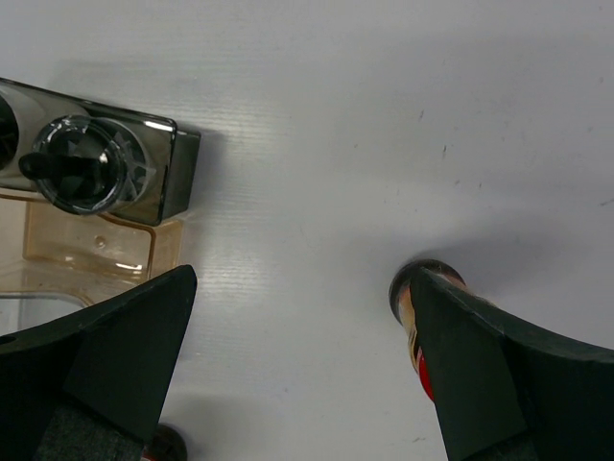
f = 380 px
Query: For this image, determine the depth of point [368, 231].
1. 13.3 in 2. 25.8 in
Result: 1
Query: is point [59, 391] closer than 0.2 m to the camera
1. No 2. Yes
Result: 2
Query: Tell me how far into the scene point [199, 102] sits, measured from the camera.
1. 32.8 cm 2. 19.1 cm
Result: 1
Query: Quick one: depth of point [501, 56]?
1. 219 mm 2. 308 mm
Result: 2
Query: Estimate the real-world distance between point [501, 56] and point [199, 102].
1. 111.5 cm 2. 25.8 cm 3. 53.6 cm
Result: 2
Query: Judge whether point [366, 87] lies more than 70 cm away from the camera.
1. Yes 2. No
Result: 2
